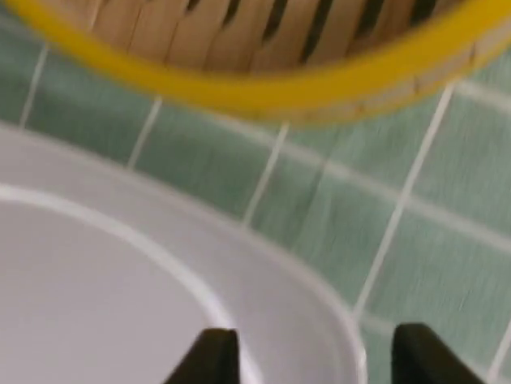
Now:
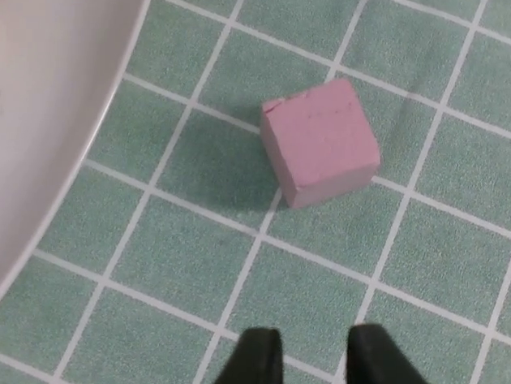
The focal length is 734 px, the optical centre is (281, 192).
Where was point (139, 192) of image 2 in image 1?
out of view
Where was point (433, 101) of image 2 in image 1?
out of view
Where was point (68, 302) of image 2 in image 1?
out of view
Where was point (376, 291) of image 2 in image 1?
out of view
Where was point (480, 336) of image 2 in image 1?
out of view
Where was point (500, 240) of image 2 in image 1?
out of view
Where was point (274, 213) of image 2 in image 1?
out of view
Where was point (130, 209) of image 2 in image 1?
out of view
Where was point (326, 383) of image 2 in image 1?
out of view
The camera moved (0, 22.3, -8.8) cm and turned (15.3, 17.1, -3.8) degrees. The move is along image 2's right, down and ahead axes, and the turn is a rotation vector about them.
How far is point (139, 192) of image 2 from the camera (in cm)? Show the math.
Match in image 1: out of view, so can't triangulate
Depth ≈ 30.2 cm
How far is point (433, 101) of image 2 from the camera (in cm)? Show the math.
Match in image 1: out of view, so can't triangulate
Depth ≈ 31.8 cm
